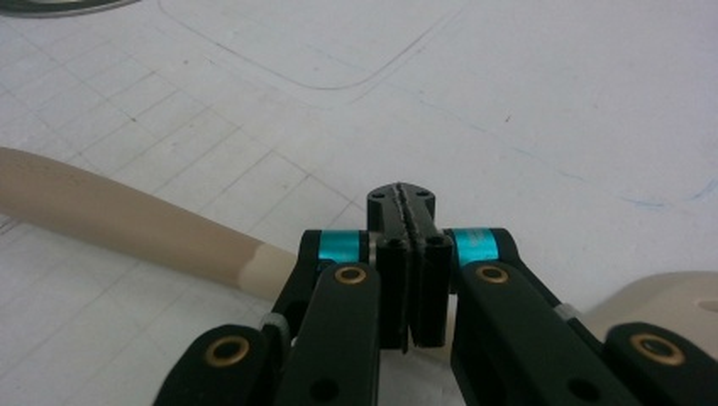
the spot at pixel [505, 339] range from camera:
5.2 cm
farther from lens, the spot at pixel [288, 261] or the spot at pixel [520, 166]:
The spot at pixel [520, 166]
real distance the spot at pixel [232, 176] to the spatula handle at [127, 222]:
4.0 cm
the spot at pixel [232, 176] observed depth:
13.6 cm
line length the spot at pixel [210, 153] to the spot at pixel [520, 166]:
11.8 cm
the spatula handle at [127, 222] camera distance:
10.3 cm
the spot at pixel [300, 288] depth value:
7.1 cm
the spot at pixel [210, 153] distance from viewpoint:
14.2 cm
